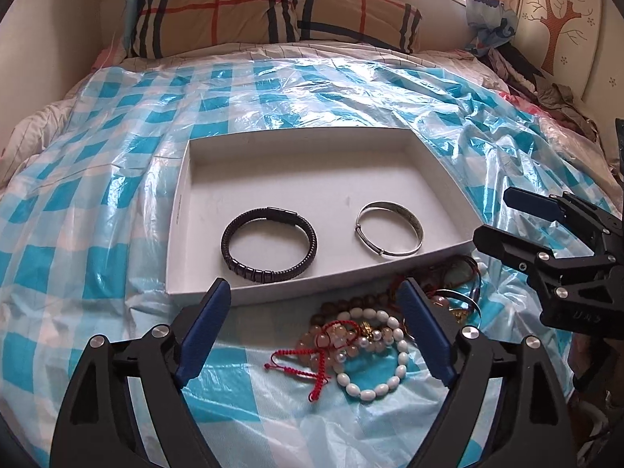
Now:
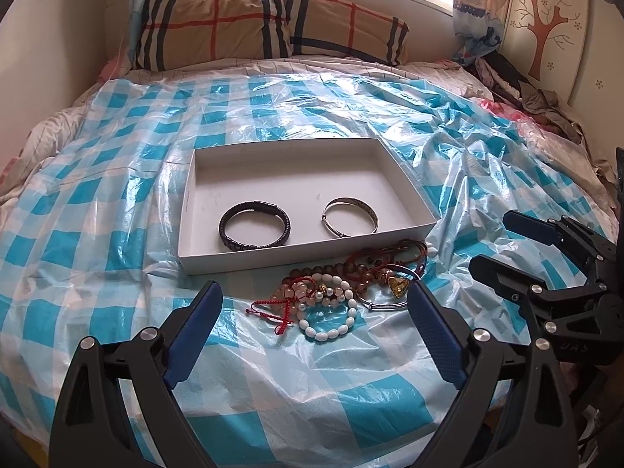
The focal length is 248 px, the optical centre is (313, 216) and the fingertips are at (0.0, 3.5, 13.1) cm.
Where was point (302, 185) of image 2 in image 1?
[325, 185]
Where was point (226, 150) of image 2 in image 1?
[229, 139]
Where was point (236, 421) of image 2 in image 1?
out of view
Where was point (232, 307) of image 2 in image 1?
[245, 361]
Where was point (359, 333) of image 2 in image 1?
[412, 385]
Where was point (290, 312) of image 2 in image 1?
[326, 366]
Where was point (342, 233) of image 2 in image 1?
[381, 249]
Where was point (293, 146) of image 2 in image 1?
[311, 135]
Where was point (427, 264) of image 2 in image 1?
[482, 287]
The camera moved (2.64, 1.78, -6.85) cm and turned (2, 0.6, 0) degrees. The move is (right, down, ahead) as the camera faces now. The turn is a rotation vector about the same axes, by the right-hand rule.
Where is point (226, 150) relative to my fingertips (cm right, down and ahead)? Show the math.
In image 1: (229, 139)
Lens distortion: small
With the camera's turn undone = (229, 139) rotated by (-2, -0.6, 0) degrees = (227, 148)
Shift in y = 148 - 150 = -2 px, too small to triangulate
Depth: about 33.0 cm
Right of the camera: about -12.5 cm
Down from the camera: about -9.4 cm
Offset = (right, down, depth) - fingertips = (-12.5, -9.4, 33.0) - (0.0, 3.5, 13.1) = (-12.5, -12.9, 19.9) cm
Would the fingertips close on that exact spot? no
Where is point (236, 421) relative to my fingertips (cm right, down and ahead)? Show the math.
In image 1: out of view, so can't triangulate
Depth: about 11.6 cm
Right of the camera: about -5.1 cm
Down from the camera: about 13.7 cm
Offset = (right, down, depth) - fingertips = (-5.1, 13.7, 11.6) - (0.0, 3.5, 13.1) = (-5.1, 10.2, -1.5) cm
Would the fingertips close on that exact spot? no
